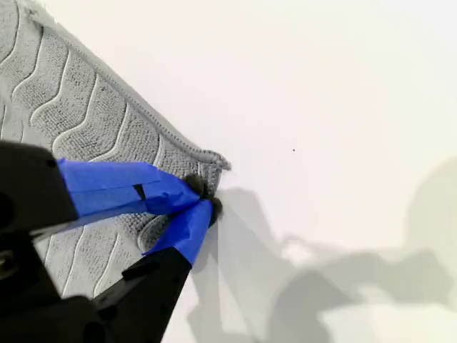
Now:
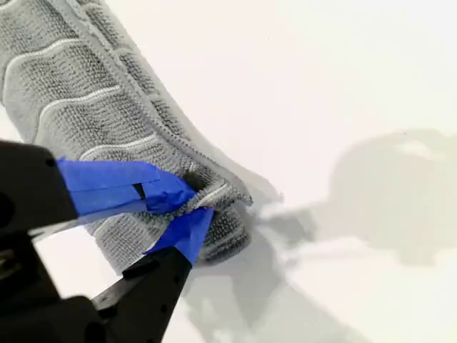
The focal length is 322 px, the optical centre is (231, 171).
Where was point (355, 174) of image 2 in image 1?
out of view
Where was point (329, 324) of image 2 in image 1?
out of view
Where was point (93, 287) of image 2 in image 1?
out of view
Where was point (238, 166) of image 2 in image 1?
out of view
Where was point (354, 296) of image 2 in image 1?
out of view
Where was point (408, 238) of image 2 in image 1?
out of view
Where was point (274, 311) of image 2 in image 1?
out of view
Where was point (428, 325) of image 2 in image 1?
out of view
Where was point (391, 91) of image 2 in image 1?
out of view
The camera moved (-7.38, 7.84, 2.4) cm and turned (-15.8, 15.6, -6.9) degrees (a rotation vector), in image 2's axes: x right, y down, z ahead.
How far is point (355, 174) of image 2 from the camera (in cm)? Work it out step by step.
Same point in image 1: out of view, so can't triangulate
Depth ≈ 14.4 cm
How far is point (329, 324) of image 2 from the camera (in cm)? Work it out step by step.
Same point in image 1: out of view, so can't triangulate
Depth ≈ 17.5 cm
